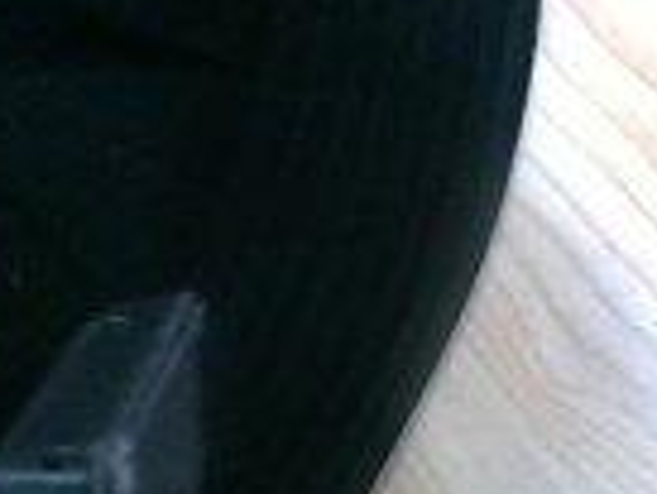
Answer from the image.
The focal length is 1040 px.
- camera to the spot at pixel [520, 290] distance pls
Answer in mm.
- approximately 211 mm
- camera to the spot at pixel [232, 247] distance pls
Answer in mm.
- approximately 198 mm
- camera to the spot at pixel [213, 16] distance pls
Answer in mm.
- approximately 211 mm
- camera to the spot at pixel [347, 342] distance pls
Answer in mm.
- approximately 196 mm
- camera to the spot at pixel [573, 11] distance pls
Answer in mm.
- approximately 230 mm
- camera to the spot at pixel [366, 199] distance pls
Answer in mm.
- approximately 203 mm
